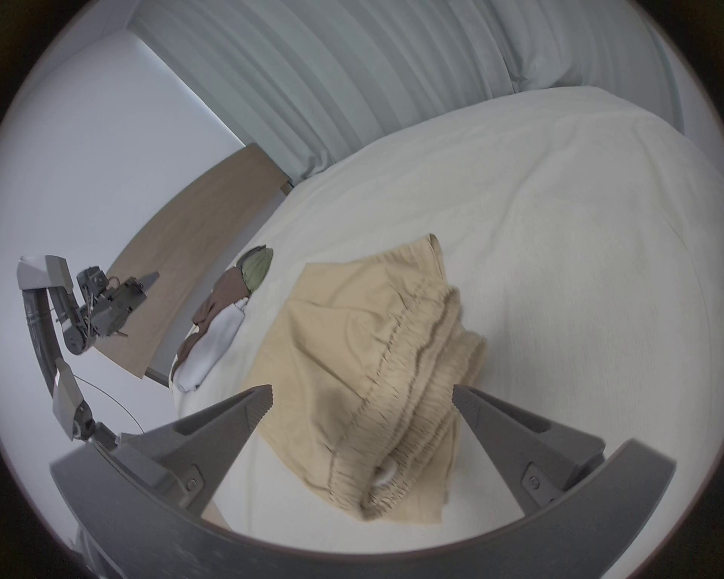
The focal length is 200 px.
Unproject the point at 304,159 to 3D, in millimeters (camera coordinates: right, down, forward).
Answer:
(-381, -873, 1135)

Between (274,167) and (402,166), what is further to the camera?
(274,167)

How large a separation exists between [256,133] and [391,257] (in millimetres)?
1460

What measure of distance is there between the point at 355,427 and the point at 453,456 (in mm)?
68

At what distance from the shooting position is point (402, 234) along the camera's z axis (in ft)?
0.883

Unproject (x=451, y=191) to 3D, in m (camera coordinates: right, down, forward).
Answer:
(0.141, -0.154, 0.270)

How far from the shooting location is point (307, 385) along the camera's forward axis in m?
0.154

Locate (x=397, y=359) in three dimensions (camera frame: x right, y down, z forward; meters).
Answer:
(0.025, 0.048, 0.132)

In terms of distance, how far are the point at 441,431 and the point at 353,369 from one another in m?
0.081

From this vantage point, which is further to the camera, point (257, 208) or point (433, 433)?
point (257, 208)

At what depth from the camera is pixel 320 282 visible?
0.851 feet

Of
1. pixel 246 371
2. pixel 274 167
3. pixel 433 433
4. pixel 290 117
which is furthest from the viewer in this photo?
pixel 274 167

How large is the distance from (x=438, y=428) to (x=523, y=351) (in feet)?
0.265

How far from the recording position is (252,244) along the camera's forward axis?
86.2 cm

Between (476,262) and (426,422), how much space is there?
0.149 m

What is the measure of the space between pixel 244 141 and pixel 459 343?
1.670m

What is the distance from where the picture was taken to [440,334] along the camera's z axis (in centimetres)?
13.3

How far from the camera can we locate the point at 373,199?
0.407m

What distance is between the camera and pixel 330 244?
381 mm

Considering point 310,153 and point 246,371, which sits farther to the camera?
point 310,153

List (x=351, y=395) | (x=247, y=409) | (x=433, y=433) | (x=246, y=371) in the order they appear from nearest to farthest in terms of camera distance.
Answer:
(x=247, y=409)
(x=433, y=433)
(x=351, y=395)
(x=246, y=371)

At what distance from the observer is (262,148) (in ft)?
3.558

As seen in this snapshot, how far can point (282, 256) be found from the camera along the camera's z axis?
0.514 metres
